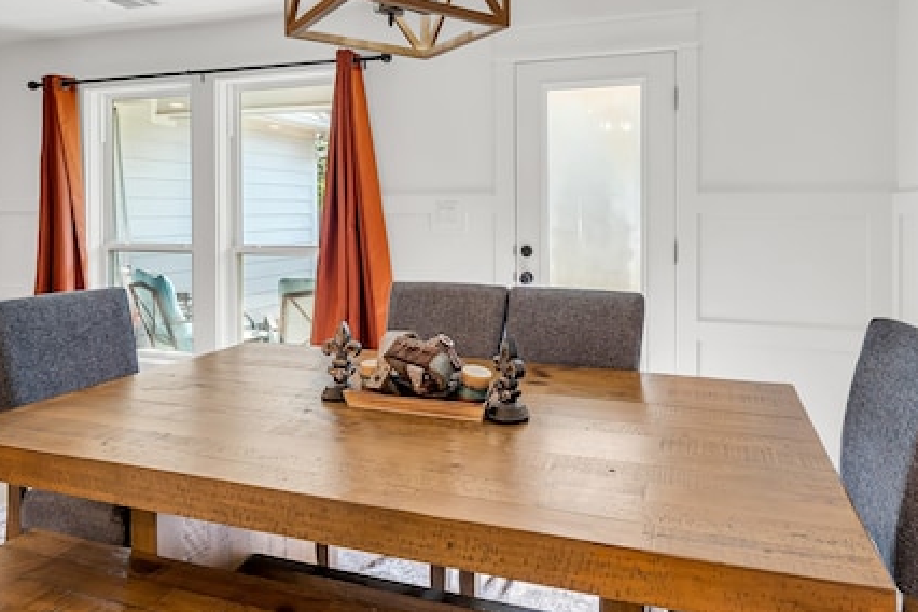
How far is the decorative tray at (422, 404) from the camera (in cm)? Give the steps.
Endpoints: (343, 398), (484, 413)
True size ≈ 34.3 cm
Size in the image = √((484 − 343)² + (413 − 398)²) = 142 px
Focal length ≈ 660 px
Distance from the camera = focal length × true size / size in the image = 660 × 34.3 / 142 = 159.4 cm
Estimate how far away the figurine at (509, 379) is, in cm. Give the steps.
Endpoints: (504, 335), (508, 424)
True size ≈ 20.9 cm
Size in the image = √((508 − 504)² + (424 − 335)²) = 89 px
Distance from the camera = focal length × true size / size in the image = 660 × 20.9 / 89 = 155.0 cm
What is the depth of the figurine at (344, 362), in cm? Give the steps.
Endpoints: (343, 321), (340, 402)
True size ≈ 21.3 cm
Size in the image = √((343 − 340)² + (402 − 321)²) = 81 px
Distance from the camera = focal length × true size / size in the image = 660 × 21.3 / 81 = 173.6 cm
